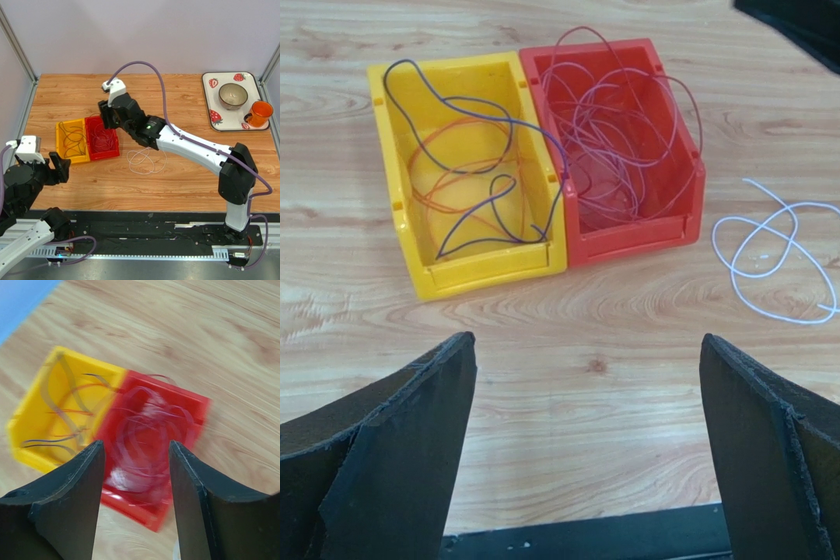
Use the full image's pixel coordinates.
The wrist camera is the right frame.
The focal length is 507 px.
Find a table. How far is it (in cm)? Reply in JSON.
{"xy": [297, 350], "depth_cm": 38.4}
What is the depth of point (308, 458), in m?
0.062
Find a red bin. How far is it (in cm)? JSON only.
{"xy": [635, 234], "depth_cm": 42.3}
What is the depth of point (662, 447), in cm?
41.1
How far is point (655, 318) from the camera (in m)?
0.446
